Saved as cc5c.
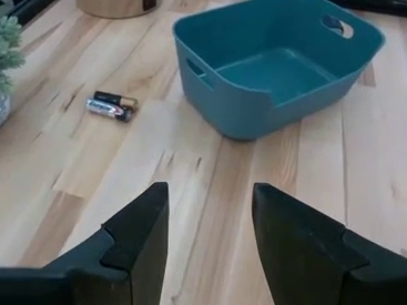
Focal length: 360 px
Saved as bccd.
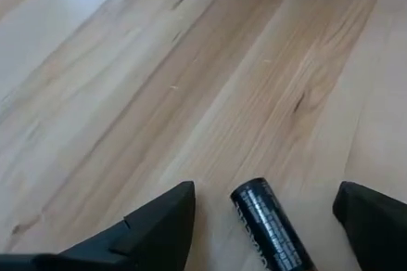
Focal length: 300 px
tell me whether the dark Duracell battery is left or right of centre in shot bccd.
right
